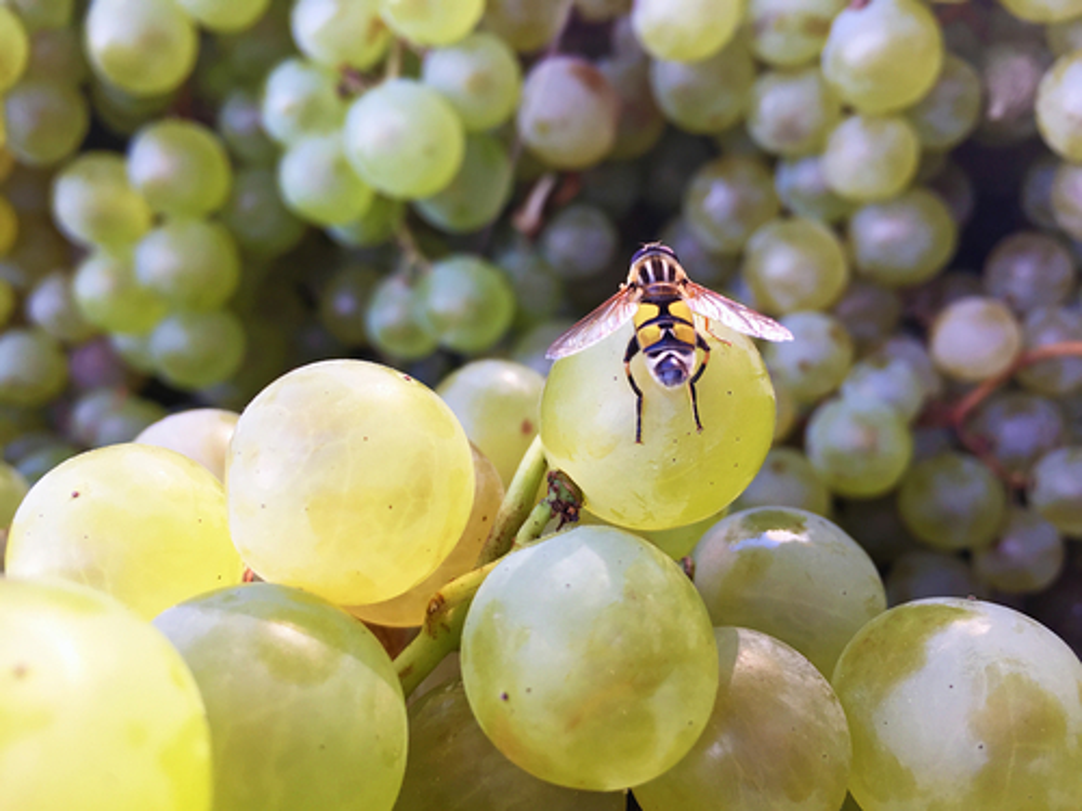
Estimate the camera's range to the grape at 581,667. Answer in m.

~0.076 meters

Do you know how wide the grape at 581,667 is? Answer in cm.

~1.7 centimeters

